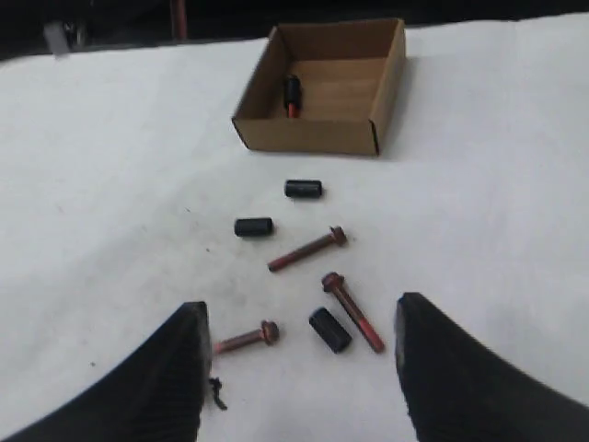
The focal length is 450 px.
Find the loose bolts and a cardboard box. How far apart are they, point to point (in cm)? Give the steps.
Loose bolts: pixel (308, 249), depth ≈ 40.1 cm
Cardboard box: pixel (308, 136), depth ≈ 44.7 cm
Gap in the image plane ≈ 10.6 cm
Depth gap = 44.7 − 40.1 = 4.6 cm
Total distance = √(gap in the image plane² + depth gap²) = √(10.6² + 4.6²) = 11.6 cm
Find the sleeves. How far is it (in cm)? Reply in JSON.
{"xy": [303, 188], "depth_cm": 42.5}
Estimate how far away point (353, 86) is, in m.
0.513
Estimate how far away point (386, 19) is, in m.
0.492
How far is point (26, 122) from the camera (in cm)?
63.7
